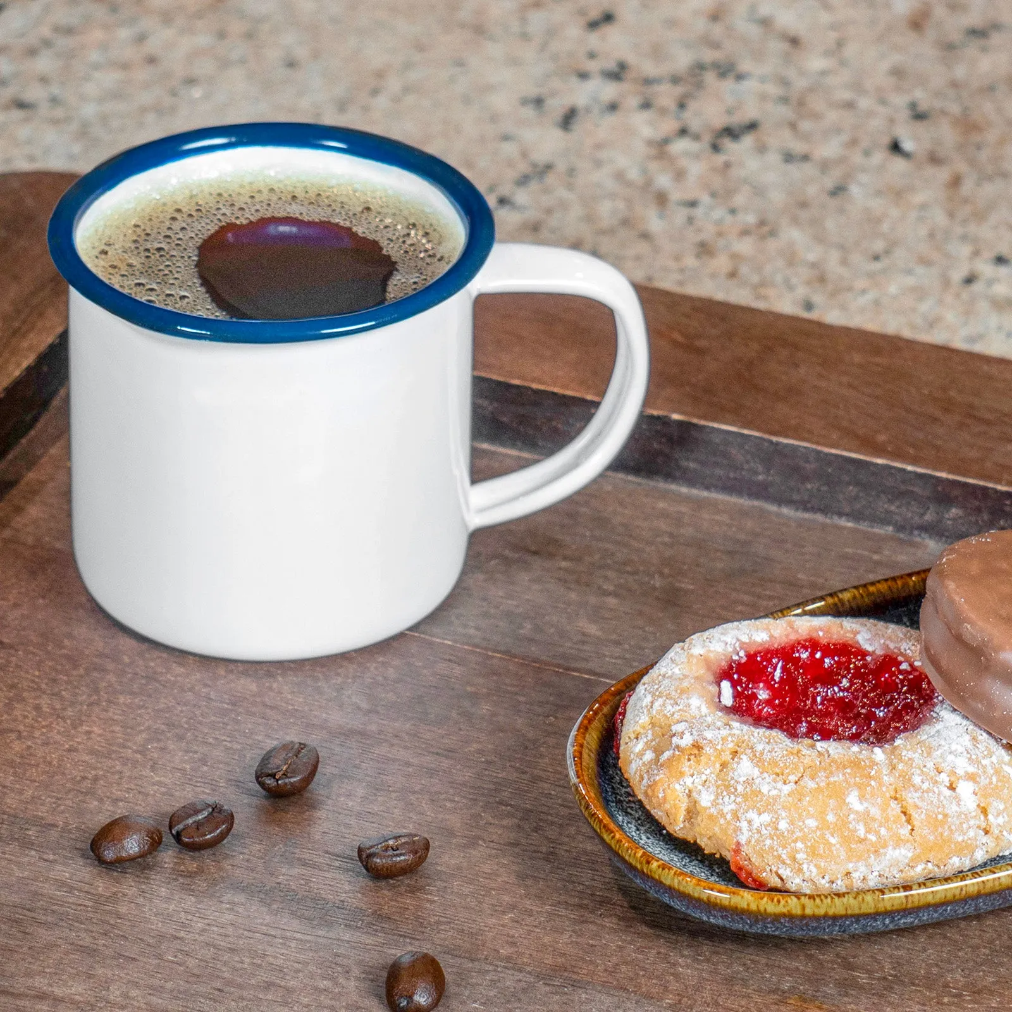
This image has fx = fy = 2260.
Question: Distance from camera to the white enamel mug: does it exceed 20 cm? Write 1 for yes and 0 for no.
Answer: 1

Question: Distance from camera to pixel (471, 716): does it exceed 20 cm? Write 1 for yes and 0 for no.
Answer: 1

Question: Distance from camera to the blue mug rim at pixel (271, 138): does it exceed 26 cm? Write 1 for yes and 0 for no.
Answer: 1

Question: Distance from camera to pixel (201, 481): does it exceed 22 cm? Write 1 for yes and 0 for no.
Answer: 1

